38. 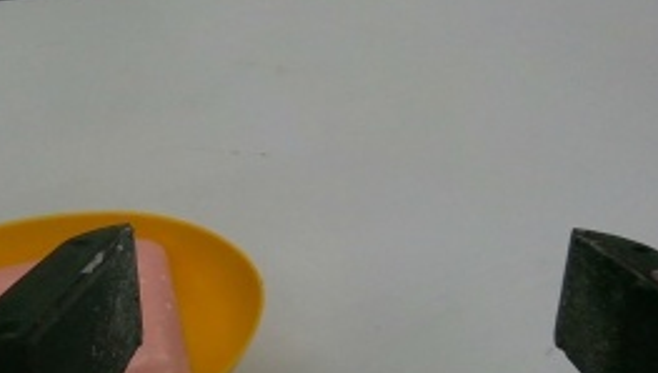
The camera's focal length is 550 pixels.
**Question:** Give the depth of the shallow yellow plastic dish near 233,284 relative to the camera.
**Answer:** Around 16.3 cm

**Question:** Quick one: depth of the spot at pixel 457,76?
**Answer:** Around 33.3 cm

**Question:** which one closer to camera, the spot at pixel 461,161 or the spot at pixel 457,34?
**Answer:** The spot at pixel 461,161

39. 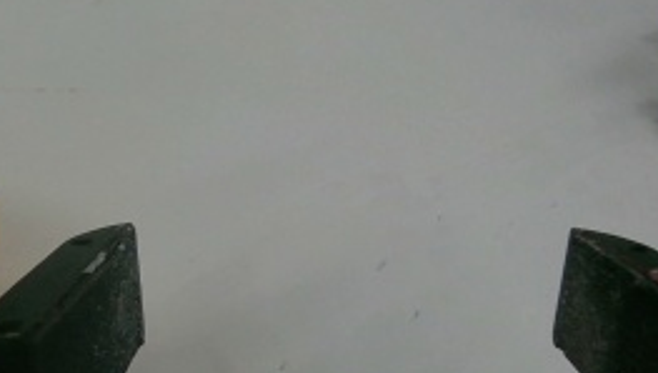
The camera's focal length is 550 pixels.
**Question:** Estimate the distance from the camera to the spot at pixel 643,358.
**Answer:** Around 7.5 cm

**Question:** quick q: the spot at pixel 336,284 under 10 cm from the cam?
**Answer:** No

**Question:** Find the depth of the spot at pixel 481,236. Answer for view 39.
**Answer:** Around 21.9 cm

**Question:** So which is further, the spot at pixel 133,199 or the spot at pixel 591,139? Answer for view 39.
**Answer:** The spot at pixel 591,139

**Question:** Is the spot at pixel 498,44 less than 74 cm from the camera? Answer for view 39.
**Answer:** Yes

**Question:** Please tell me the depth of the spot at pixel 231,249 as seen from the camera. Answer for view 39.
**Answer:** Around 19.5 cm

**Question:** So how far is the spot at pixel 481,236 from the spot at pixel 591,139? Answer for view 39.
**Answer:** Around 9.3 cm

